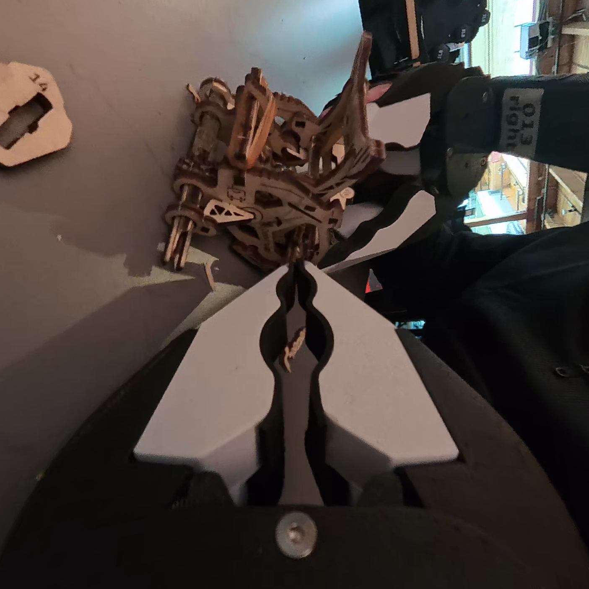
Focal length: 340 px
Q1. Estimate depth: the surface at (259, 220).
A1. 132 millimeters

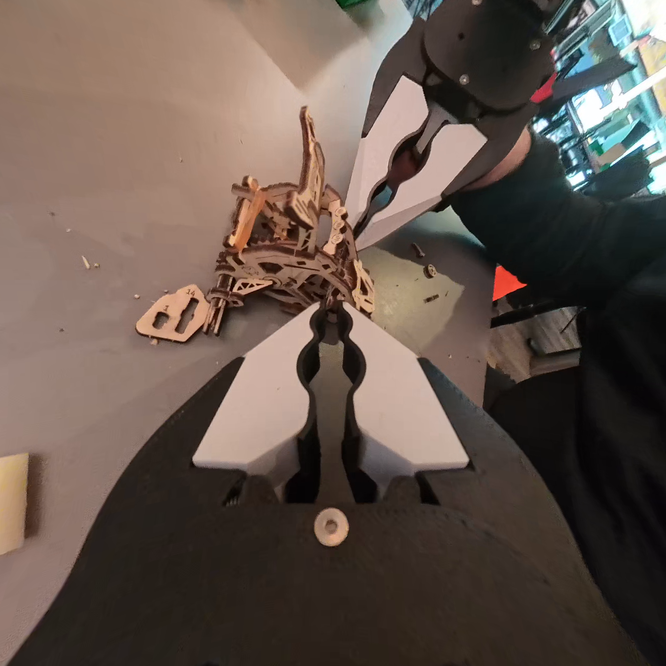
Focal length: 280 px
Q2. Estimate depth: the surface at (338, 311).
A2. 125 millimeters

